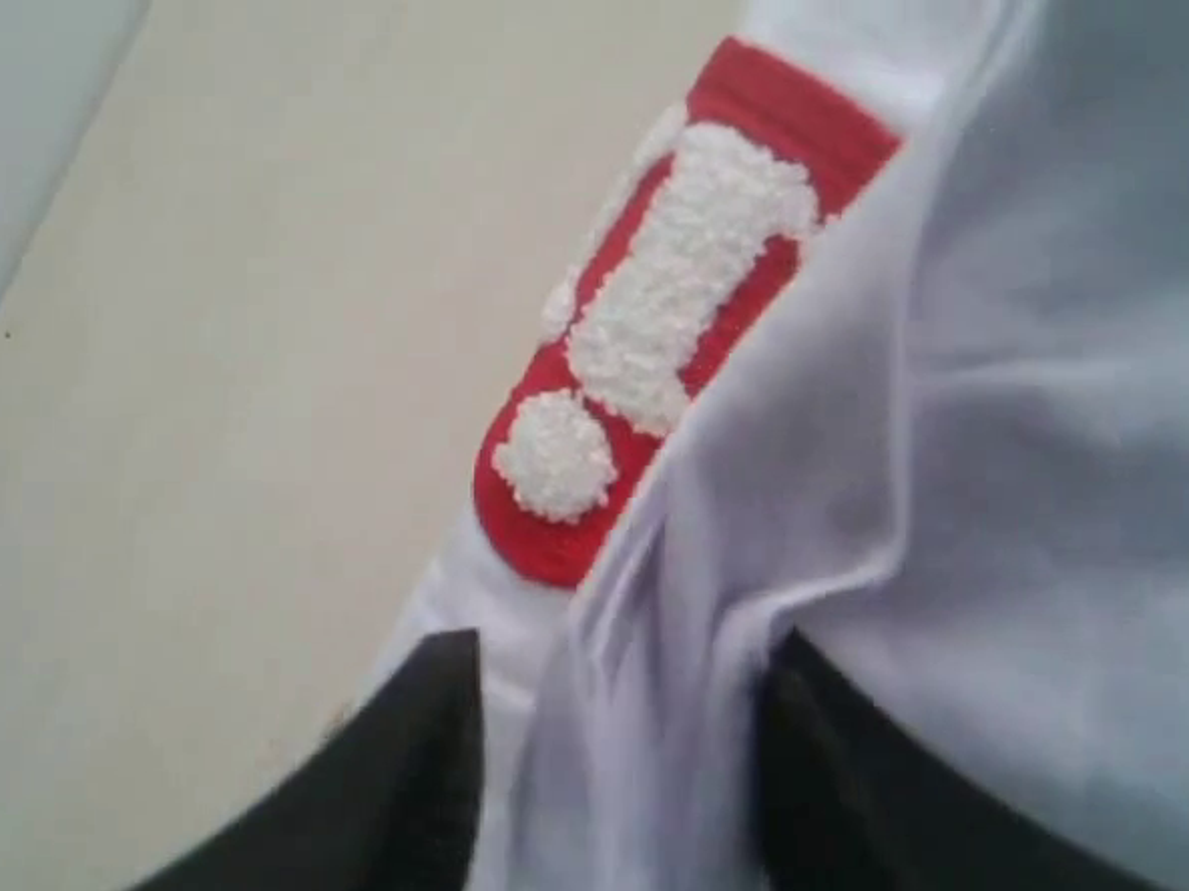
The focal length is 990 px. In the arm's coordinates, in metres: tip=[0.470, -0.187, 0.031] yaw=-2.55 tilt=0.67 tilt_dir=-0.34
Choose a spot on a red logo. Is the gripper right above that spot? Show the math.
Red logo: pixel (661, 302)
Where the gripper would land: (750, 670)
Gap right in the picture ≈ -0.004 m
Gap up in the picture ≈ 0.058 m
Picture right, in the arm's axes = (cos(yaw), sin(yaw)) = (cos(-2.55), sin(-2.55)) = (-0.830, -0.558)
Picture up, in the arm's axes = (-sin(yaw), cos(yaw)) = (0.558, -0.830)
Move = gap right · picture right + gap up · picture up = -0.004 · (-0.830, -0.558) + 0.058 · (0.558, -0.830) = (0.036, -0.046) m
Goal = tip + move = (0.470, -0.187) + (0.036, -0.046) = (0.506, -0.233) m
Distance to move = √(0.036² + (-0.046)²) = 0.058 m
Lined up (within 0.02 m)? 0.058 ≥ 0.02, so no
